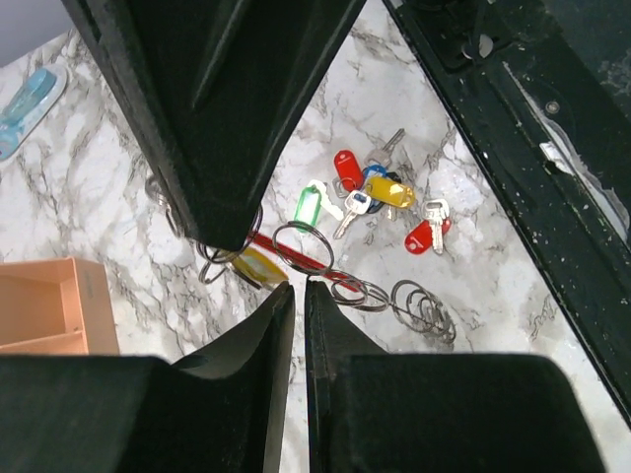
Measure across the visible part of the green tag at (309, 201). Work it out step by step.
True size ≈ 3.8 cm
Edge pixels: (304, 222), (314, 187)
Size in pixels = √((314 - 304)² + (222 - 187)²) = 36 px
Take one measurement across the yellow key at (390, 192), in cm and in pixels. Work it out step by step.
True size ≈ 5.0 cm
Edge pixels: (365, 183), (414, 201)
Size in pixels = √((414 - 365)² + (201 - 183)²) = 52 px
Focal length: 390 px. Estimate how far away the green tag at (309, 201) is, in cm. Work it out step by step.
Depth = focal length · true size / size in pixels = 390 · 3.8 / 36 = 41.2 cm
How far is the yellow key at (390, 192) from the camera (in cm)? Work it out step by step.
Depth = focal length · true size / size in pixels = 390 · 5.0 / 52 = 37.5 cm
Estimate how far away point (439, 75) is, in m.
0.400
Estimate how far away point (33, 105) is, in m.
0.536
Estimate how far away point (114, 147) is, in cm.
48.5
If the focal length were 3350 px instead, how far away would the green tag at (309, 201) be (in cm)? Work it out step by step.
Depth = focal length · true size / size in pixels = 3350 · 3.8 / 36 = 353.6 cm
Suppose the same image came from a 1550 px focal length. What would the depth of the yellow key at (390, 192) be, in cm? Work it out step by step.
Depth = focal length · true size / size in pixels = 1550 · 5.0 / 52 = 149.0 cm
